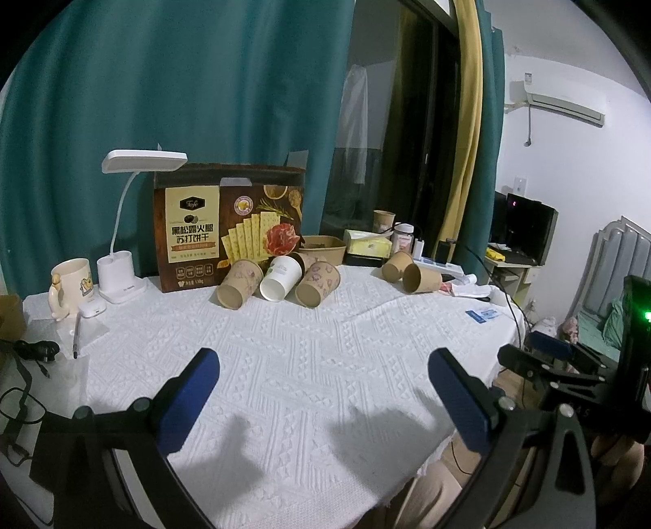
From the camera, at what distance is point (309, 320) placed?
1.451 ft

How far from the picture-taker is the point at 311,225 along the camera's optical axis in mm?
726

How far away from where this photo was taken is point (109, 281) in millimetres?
372

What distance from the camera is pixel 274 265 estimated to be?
0.50 meters

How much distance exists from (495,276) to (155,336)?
1.52m

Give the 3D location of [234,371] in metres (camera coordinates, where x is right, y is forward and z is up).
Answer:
(-0.117, 0.300, -0.125)

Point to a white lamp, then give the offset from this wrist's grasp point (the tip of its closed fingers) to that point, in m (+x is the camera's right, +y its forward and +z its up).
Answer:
(116,274), offset (-0.421, 0.254, 0.040)

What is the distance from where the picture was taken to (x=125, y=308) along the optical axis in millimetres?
366

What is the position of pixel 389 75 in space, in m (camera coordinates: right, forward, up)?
(0.415, 1.126, 1.248)

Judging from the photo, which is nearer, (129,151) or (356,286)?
(129,151)

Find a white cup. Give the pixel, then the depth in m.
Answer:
(280, 278), 0.471 m

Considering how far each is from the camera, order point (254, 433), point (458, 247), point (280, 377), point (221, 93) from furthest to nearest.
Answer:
1. point (458, 247)
2. point (221, 93)
3. point (280, 377)
4. point (254, 433)

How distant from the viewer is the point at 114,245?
435mm

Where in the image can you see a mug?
(72, 285)

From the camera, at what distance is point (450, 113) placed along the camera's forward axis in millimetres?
977

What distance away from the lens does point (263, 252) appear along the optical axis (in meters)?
0.55

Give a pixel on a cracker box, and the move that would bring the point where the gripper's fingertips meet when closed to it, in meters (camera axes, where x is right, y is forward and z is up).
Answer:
[227, 228], offset (-0.193, 0.348, 0.134)

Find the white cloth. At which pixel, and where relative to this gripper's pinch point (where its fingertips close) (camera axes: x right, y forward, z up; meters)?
[326, 346], offset (0.006, 0.249, -0.073)

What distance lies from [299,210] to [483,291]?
54.0 cm

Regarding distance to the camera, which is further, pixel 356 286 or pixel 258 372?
pixel 356 286

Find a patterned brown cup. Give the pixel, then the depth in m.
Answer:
(239,283), 0.427 m

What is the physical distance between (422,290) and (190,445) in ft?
1.82

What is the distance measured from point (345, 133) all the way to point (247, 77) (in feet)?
3.79
